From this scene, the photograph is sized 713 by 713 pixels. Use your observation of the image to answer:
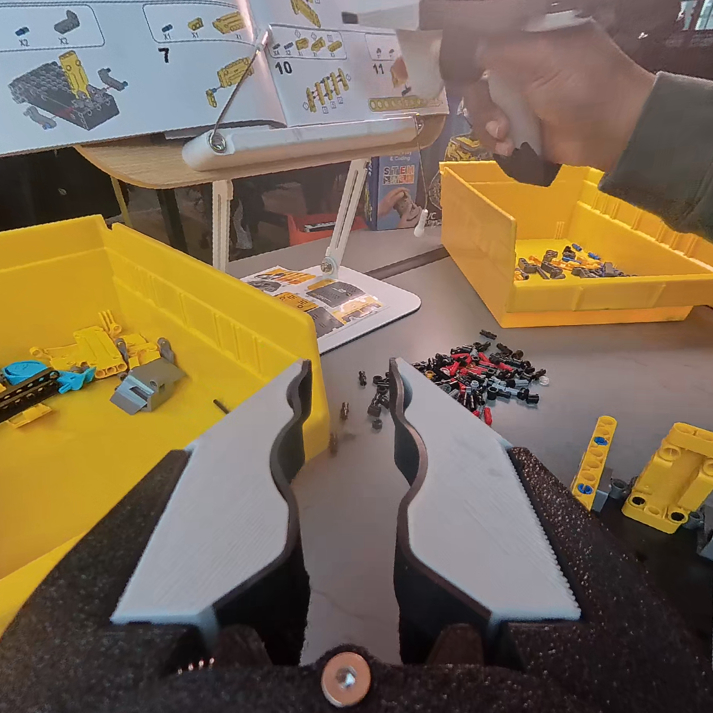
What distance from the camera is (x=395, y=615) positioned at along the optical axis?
0.605 feet

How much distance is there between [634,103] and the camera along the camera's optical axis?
0.286 metres

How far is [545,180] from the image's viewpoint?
34.4 centimetres

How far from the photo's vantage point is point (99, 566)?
66mm

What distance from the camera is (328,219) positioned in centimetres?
224.9

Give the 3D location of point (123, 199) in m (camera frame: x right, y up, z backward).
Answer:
(-1.011, 0.655, -1.971)

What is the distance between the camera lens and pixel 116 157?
0.266 metres

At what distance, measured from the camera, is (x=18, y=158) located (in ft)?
3.361

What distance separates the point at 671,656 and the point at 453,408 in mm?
64

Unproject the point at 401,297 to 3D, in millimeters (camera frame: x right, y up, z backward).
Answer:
(50, 58, -481)

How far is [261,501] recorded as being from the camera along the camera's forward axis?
0.079 m

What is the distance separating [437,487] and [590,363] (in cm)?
34.1

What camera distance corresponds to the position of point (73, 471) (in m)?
0.259

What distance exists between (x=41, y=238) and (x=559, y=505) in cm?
41.9

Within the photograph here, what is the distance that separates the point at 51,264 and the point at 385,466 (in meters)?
0.320

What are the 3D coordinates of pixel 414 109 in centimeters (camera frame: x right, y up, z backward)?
(5.1, 21.1, -40.6)
